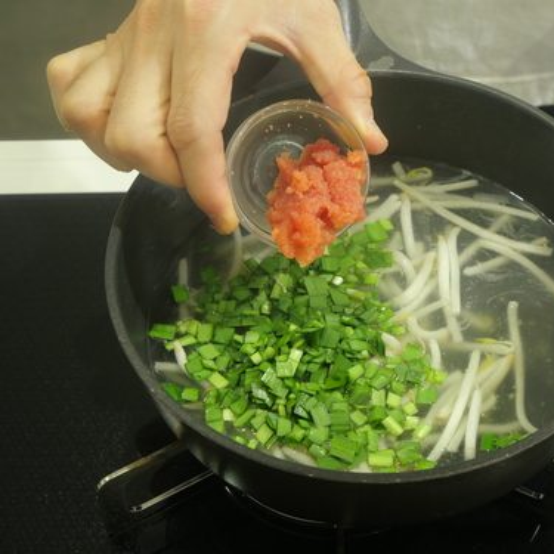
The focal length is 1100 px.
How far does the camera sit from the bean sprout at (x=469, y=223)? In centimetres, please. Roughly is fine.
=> roughly 52 centimetres
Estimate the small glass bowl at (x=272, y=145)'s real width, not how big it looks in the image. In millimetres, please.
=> roughly 63 millimetres
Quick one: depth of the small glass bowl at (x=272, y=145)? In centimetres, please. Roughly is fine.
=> roughly 47 centimetres
